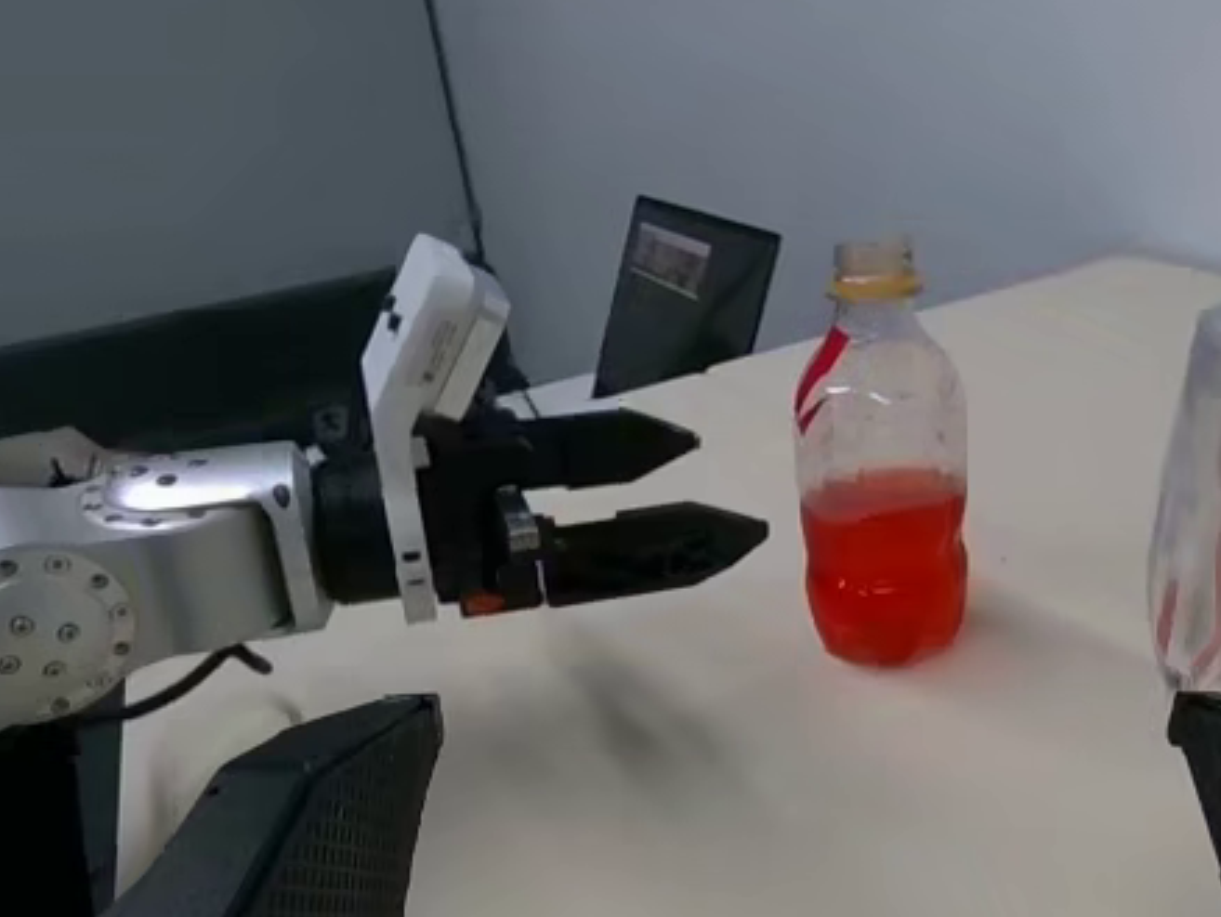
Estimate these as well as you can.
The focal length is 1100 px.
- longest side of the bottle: 6 in
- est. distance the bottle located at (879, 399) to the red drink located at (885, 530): 2 in
